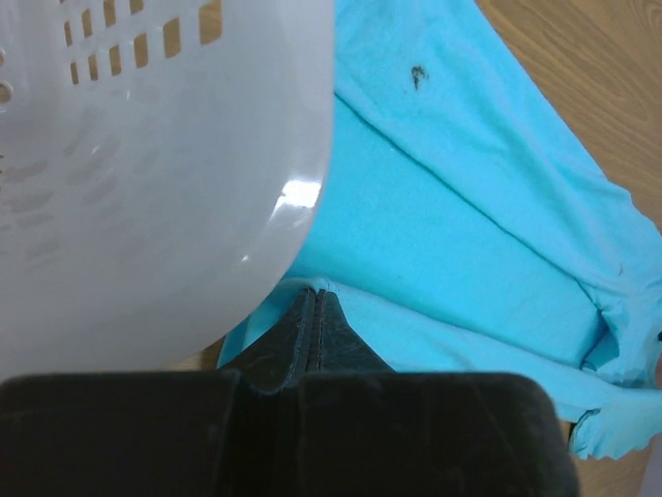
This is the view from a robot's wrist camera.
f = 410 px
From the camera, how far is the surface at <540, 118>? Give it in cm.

27 centimetres.

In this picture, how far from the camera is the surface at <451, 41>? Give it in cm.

21 centimetres.

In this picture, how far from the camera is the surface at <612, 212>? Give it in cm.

35 centimetres.

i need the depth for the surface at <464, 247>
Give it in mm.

260 millimetres.

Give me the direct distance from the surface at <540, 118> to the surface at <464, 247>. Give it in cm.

10 centimetres.

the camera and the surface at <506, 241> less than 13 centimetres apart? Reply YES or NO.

NO.

